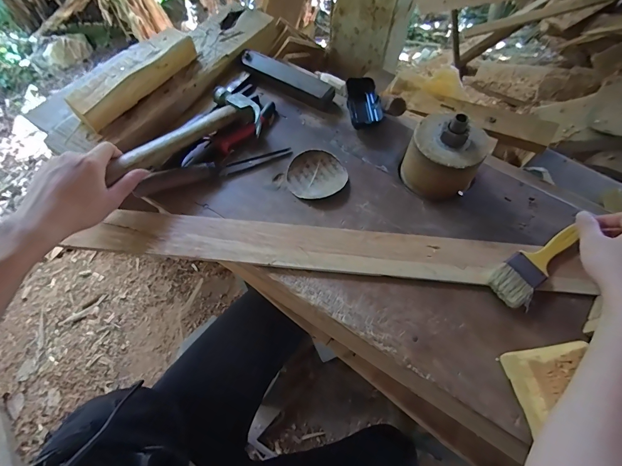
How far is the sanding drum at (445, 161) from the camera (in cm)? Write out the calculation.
Opposite edges: (468, 116), (419, 195)
True size across the line of sight ≈ 13.2 cm
Size in pixels = sqrt((468 - 419)^2 + (195 - 116)^2) = 93 px
Focal length ≈ 330 px
Depth = focal length * true size / size in pixels = 330 * 13.2 / 93 = 46.8 cm
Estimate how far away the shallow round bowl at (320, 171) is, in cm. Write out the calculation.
Opposite edges: (285, 175), (348, 175)
True size across the line of sight ≈ 9.6 cm
Size in pixels = 348 - 285 = 63 px
Depth = focal length * true size / size in pixels = 330 * 9.6 / 63 = 50.3 cm
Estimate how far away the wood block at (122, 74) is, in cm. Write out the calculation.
Opposite edges: (77, 117), (188, 35)
True size across the line of sight ≈ 21.8 cm
Size in pixels = sqrt((188 - 77)^2 + (117 - 35)^2) = 138 px
Depth = focal length * true size / size in pixels = 330 * 21.8 / 138 = 52.1 cm
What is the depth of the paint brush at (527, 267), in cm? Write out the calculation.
Opposite edges: (574, 223), (512, 308)
True size across the line of sight ≈ 13.6 cm
Size in pixels = sqrt((574 - 512)^2 + (308 - 223)^2) = 105 px
Depth = focal length * true size / size in pixels = 330 * 13.6 / 105 = 42.7 cm
